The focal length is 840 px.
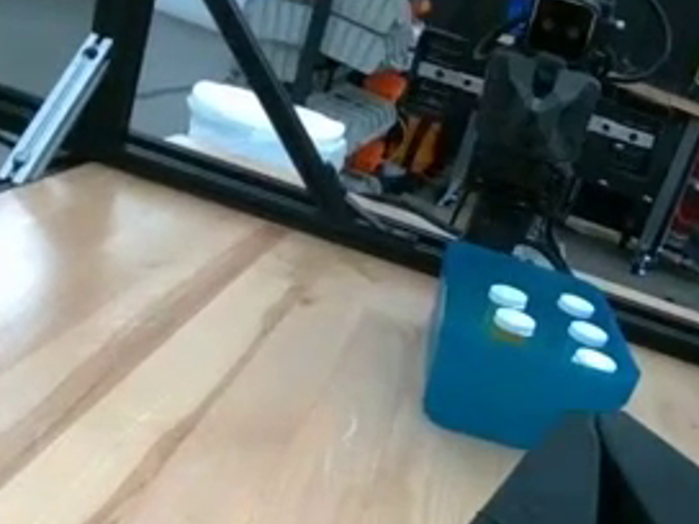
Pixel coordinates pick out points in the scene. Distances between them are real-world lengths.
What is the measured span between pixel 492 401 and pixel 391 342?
12.6cm

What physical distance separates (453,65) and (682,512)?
1.797 ft

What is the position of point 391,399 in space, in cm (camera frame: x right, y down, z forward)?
(2.7, 8.5, 51.2)

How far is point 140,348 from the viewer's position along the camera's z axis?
494 mm

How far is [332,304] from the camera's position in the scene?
2.068ft

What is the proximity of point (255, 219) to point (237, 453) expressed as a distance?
1.235 feet

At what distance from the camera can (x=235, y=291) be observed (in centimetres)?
60.3

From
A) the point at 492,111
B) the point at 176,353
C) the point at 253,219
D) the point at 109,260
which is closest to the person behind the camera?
the point at 176,353

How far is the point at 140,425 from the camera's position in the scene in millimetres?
422

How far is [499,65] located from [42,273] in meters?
0.317

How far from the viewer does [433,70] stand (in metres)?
0.591

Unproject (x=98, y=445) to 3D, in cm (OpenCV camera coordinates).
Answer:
(-11.0, 8.3, 39.9)

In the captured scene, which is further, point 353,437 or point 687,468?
point 353,437

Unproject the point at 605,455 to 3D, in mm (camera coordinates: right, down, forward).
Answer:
(27, 21, 86)

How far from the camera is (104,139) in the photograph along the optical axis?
0.779 meters

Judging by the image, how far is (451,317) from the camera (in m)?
0.479

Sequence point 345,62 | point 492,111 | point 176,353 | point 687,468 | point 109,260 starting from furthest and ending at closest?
point 345,62 > point 109,260 > point 492,111 > point 176,353 > point 687,468

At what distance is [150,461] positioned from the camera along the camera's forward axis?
39.7cm

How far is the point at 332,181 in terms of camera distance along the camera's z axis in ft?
2.483

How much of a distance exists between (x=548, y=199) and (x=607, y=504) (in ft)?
2.107

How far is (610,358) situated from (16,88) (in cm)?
60.5

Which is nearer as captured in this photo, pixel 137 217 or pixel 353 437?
pixel 353 437
